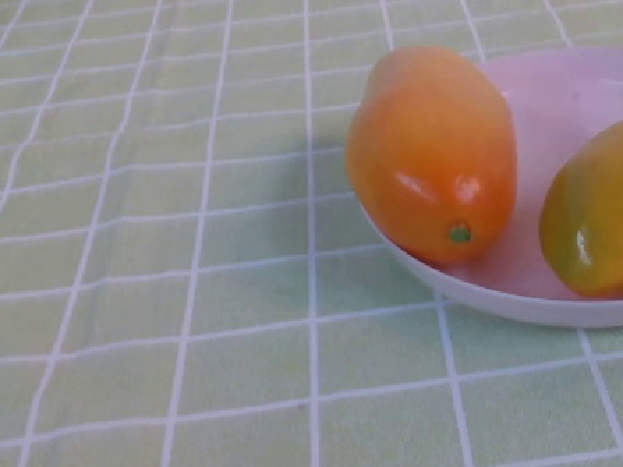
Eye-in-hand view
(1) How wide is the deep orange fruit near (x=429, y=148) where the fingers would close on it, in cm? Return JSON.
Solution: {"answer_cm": 6.3}
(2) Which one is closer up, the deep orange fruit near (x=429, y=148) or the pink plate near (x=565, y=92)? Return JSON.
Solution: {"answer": "deep orange fruit"}
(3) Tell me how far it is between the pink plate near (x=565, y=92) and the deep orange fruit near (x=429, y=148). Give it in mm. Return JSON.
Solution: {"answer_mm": 144}
